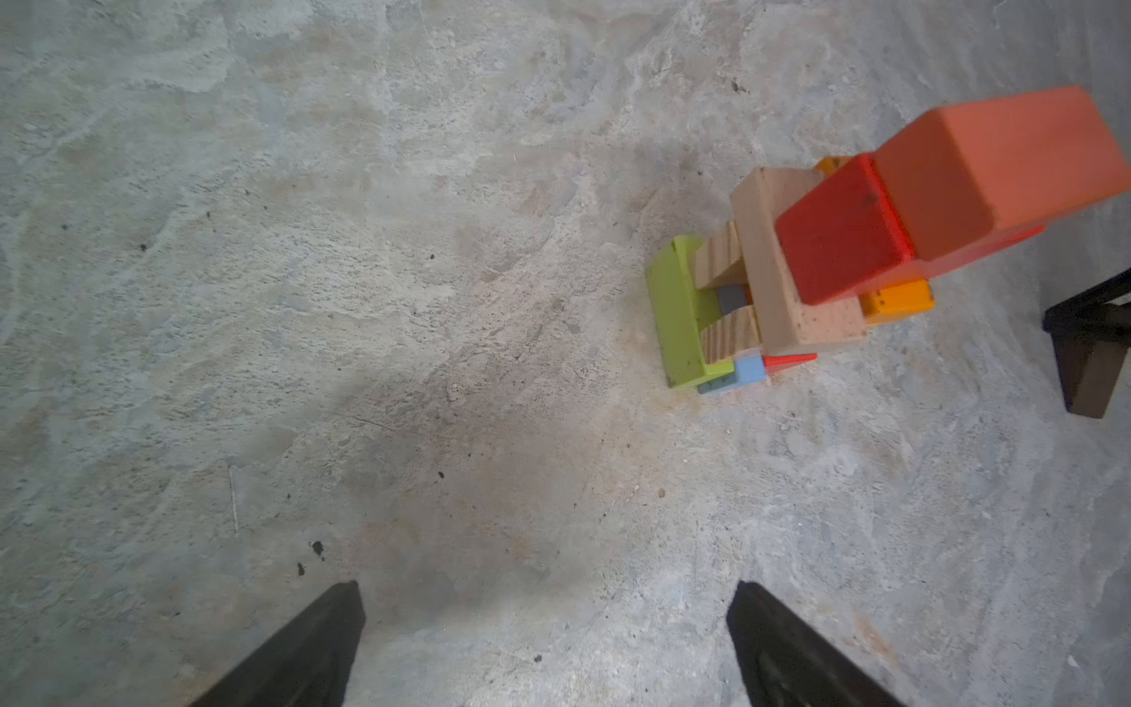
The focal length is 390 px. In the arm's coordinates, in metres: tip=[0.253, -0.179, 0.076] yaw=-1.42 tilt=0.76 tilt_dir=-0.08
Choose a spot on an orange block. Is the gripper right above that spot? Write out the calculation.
Orange block: at (1003, 165)
Where the gripper would land: (504, 558)
Gap right in the picture ~ 0.093 m
Gap up in the picture ~ 0.089 m
Picture right, in the arm's axes = (cos(yaw), sin(yaw)) = (cos(-1.42), sin(-1.42)) = (0.150, -0.989)
Picture up, in the arm's axes = (-sin(yaw), cos(yaw)) = (0.989, 0.150)
Move = gap right * picture right + gap up * picture up = 0.093 * (0.150, -0.989) + 0.089 * (0.989, 0.150) = (0.102, -0.079) m
Goal = tip + move = (0.253, -0.179) + (0.102, -0.079) = (0.355, -0.258) m
Length of the move = sqrt(0.102**2 + (-0.079)**2) = 0.129 m
Lined up (within 0.02 m)? 0.129 >= 0.02, so no
